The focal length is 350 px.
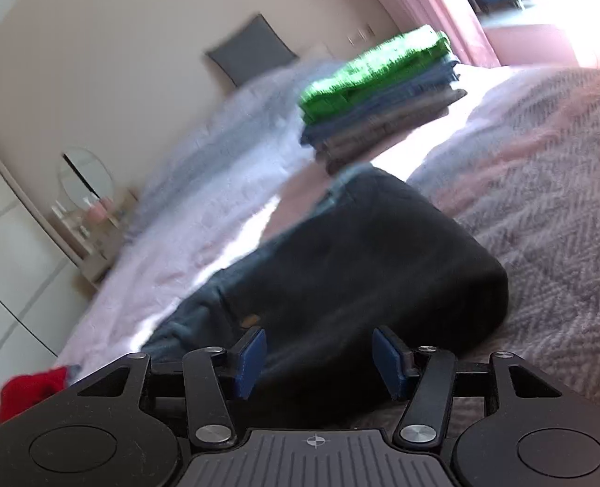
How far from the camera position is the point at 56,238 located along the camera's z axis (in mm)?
2259

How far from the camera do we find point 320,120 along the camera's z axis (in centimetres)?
58.4

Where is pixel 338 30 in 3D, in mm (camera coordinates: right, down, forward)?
(230, -1354, 1909)

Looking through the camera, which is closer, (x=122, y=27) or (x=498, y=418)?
(x=498, y=418)

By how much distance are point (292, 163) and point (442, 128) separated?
1.555 feet

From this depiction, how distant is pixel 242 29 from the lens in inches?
72.08

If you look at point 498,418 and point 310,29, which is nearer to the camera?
point 498,418

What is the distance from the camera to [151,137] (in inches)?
83.44

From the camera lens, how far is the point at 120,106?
2.008m

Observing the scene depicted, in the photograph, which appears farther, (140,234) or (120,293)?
(140,234)

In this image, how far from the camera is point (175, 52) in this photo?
6.249ft

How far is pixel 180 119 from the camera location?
6.841 feet

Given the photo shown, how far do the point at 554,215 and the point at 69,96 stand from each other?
2.712 m

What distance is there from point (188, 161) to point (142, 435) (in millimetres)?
1772

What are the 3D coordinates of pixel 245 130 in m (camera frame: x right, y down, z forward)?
(-0.258, -0.528, 1.569)

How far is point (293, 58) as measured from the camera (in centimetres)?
186.0

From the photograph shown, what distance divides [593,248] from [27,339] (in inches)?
94.86
